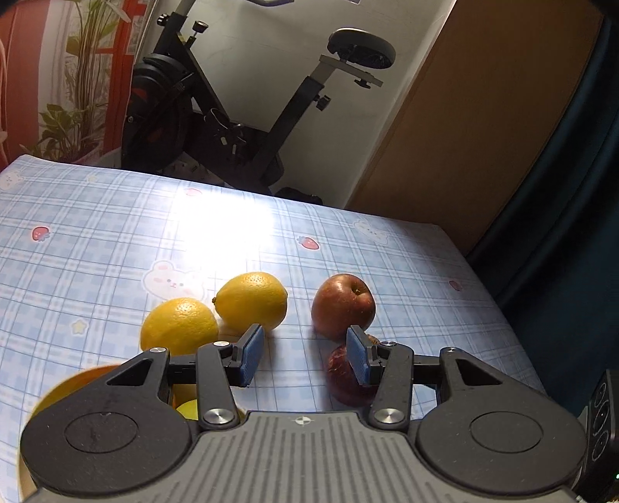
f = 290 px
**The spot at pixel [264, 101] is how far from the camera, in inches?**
44.4 inches

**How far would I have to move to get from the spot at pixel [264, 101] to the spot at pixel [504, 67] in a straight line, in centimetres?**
98.4 centimetres

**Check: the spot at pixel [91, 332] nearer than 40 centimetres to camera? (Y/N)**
Y

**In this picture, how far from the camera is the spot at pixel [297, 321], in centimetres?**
28.6 centimetres

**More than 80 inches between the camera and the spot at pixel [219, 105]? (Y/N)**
N

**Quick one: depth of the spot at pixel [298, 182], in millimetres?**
1308 millimetres

